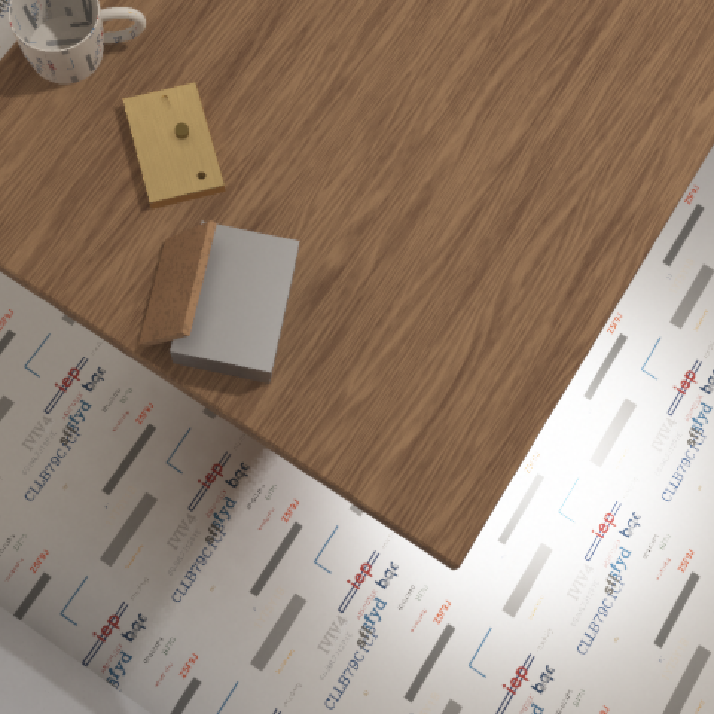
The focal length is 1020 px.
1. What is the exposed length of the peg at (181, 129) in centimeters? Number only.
0.7
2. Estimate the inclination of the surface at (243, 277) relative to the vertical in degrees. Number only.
90
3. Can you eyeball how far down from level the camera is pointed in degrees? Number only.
74
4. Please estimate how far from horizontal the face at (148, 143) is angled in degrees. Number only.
0
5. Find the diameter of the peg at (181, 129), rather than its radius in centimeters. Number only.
1.3
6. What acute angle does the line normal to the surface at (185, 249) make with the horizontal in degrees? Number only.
33
